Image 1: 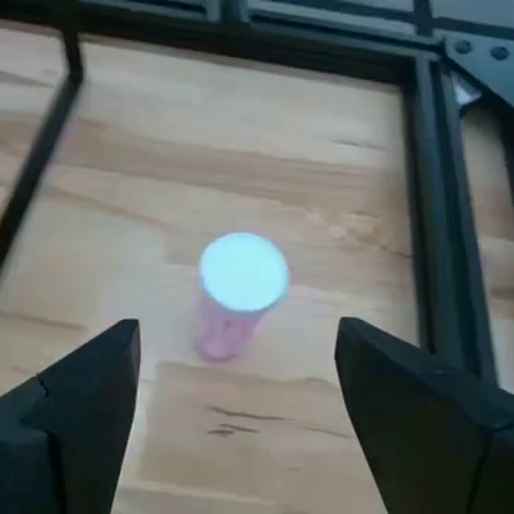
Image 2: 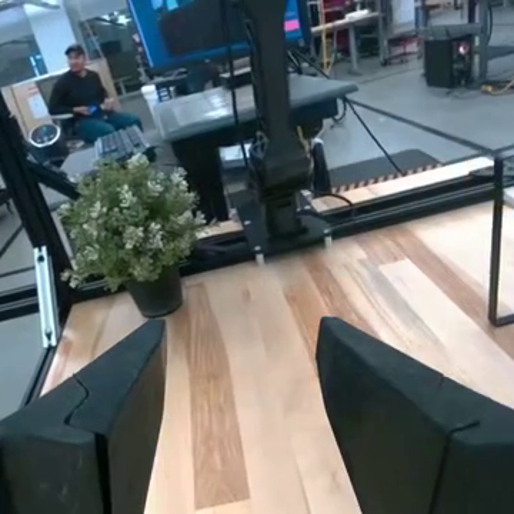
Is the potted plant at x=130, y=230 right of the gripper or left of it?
left
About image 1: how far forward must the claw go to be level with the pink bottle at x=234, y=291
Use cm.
3 cm
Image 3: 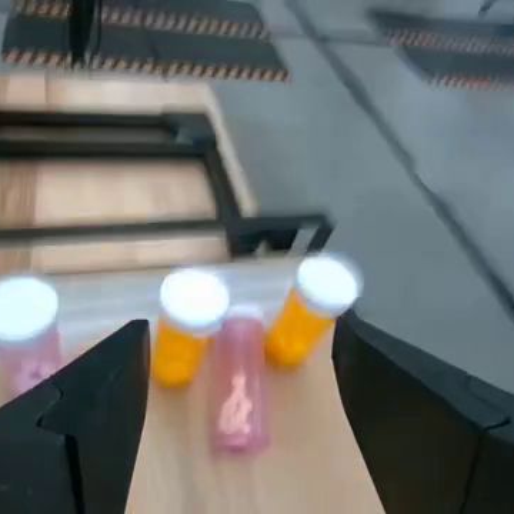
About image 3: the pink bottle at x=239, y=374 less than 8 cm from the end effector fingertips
no
